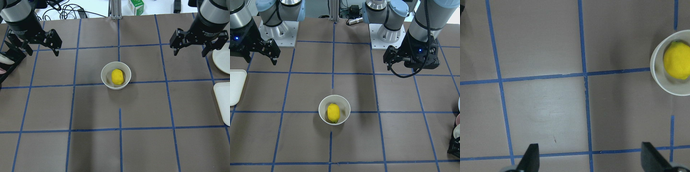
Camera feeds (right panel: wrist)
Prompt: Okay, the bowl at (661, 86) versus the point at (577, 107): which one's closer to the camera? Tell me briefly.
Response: The bowl at (661, 86), I think.

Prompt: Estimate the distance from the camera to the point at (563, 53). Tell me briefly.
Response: Maybe 452 mm.

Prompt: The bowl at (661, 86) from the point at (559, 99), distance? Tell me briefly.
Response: Somewhere around 264 mm.

